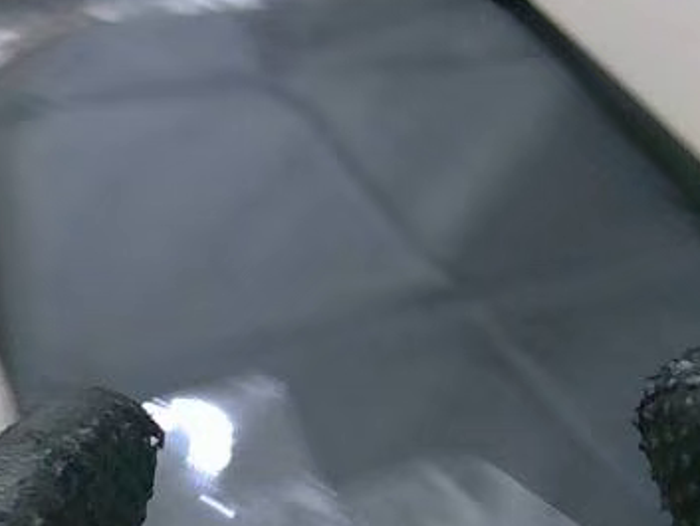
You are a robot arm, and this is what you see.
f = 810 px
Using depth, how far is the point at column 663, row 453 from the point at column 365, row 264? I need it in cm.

21.6 centimetres.

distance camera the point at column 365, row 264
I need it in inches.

12.0 inches.

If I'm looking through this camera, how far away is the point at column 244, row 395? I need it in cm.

24.5 centimetres.

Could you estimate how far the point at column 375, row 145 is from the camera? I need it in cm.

38.3 centimetres.

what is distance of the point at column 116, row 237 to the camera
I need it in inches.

12.5 inches.

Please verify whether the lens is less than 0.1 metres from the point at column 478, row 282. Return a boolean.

False

